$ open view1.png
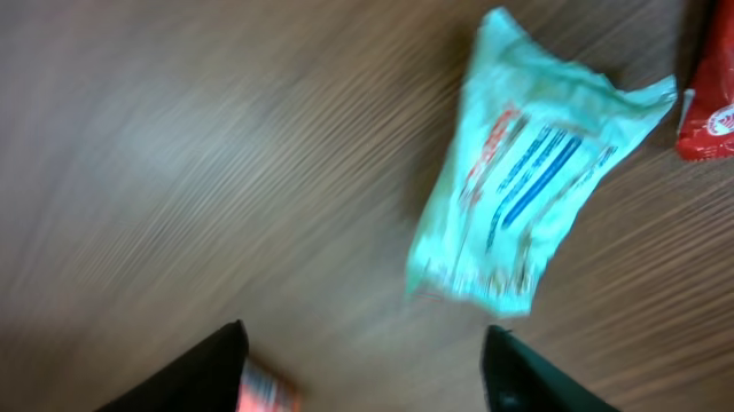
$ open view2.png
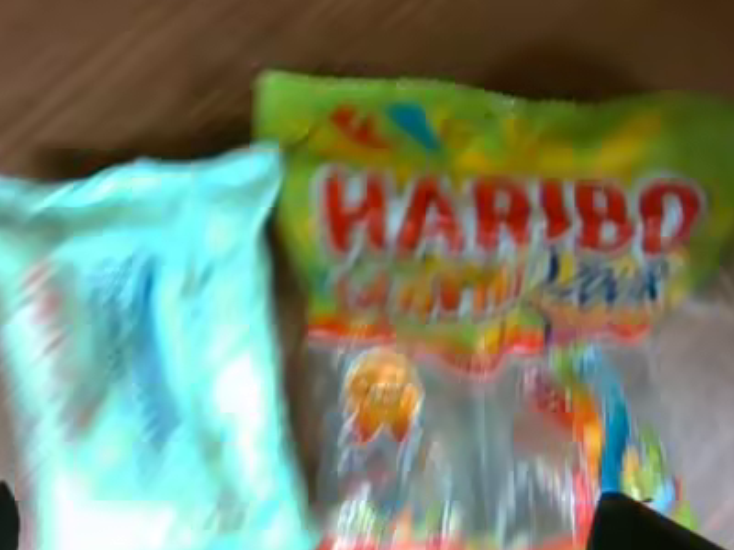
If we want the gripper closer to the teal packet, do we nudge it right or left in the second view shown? left
